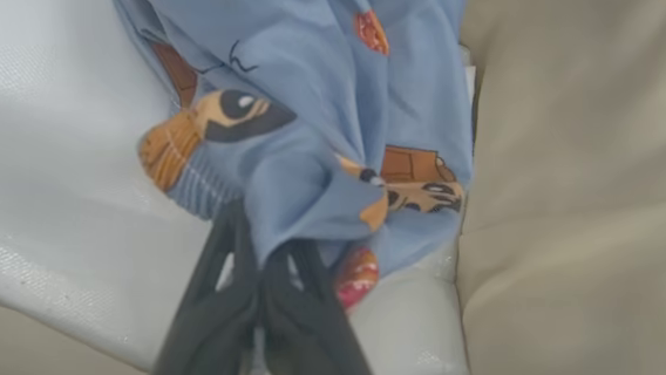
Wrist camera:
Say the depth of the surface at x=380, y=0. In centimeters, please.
13.9 cm.
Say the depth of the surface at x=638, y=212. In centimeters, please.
18.2 cm.
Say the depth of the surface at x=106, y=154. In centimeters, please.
23.4 cm.
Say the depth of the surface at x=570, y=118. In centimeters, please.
20.8 cm.
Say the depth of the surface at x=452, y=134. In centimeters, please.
14.5 cm.
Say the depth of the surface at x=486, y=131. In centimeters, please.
23.9 cm.
